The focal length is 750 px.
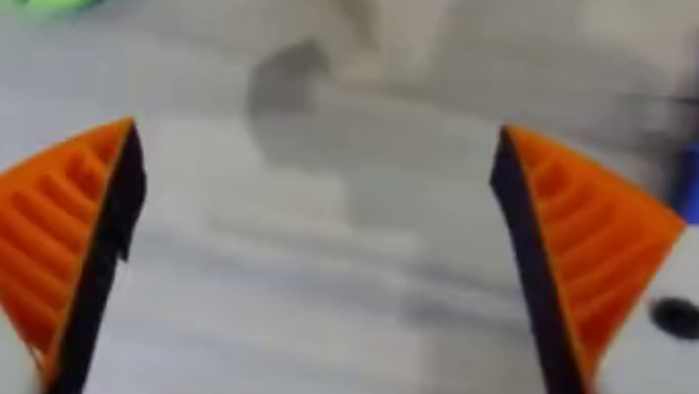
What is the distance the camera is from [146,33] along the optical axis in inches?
14.93

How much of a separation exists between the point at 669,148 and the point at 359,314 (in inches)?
7.15

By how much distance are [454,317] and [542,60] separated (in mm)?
143

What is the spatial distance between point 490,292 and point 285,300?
109 mm

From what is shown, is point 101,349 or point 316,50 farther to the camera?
point 101,349

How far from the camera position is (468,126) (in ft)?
1.280

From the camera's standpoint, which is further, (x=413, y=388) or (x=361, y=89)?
(x=413, y=388)

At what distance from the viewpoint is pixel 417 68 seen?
0.384 meters

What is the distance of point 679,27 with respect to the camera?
37.9 centimetres

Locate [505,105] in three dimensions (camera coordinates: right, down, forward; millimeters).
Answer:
(80, -47, 388)

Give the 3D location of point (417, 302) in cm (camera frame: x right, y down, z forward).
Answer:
(3.6, 5.6, 41.1)

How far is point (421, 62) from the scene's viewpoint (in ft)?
1.256

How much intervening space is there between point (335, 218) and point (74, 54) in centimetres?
16.2

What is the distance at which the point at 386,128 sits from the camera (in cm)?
39.0

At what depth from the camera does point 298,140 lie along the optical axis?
1.285 ft

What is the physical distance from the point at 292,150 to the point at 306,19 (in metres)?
0.069

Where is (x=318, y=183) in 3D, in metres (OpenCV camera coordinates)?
(-0.016, -0.007, 0.397)

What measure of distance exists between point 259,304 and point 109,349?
3.44 inches

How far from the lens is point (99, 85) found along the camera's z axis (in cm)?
38.5

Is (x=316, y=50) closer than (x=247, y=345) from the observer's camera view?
Yes

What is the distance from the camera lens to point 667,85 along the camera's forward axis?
15.18 inches
